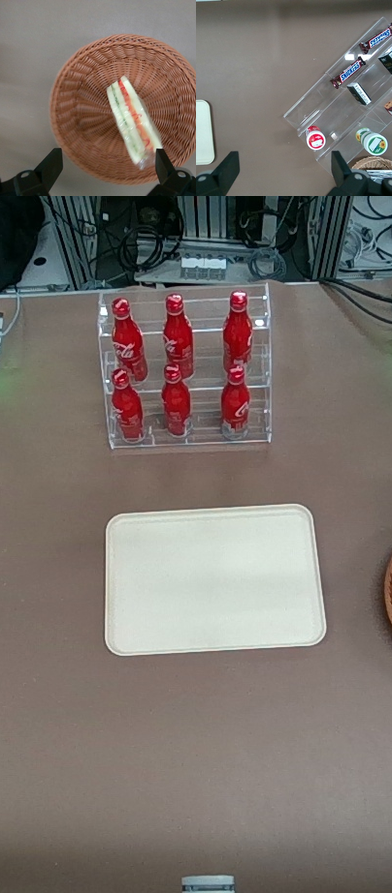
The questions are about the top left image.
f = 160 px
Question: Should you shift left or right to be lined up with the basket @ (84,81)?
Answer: I'd say left.

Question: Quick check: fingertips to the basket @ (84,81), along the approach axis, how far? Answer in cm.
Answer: 17.9 centimetres ahead.

